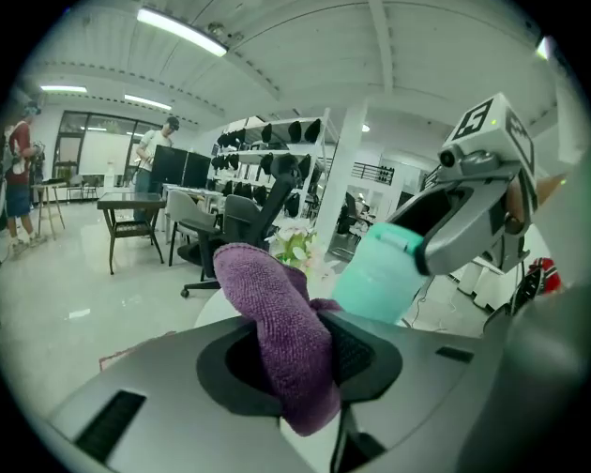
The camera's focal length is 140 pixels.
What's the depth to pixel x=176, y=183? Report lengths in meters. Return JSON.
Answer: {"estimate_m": 1.514}
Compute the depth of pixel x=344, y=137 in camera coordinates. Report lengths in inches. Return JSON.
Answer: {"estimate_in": 63.3}
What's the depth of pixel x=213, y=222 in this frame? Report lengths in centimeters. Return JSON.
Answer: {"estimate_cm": 114.5}
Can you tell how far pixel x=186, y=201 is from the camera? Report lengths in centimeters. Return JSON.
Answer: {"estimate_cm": 92.2}
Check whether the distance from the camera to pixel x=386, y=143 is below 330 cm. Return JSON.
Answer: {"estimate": false}
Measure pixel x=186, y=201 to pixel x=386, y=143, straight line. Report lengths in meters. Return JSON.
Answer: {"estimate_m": 8.642}
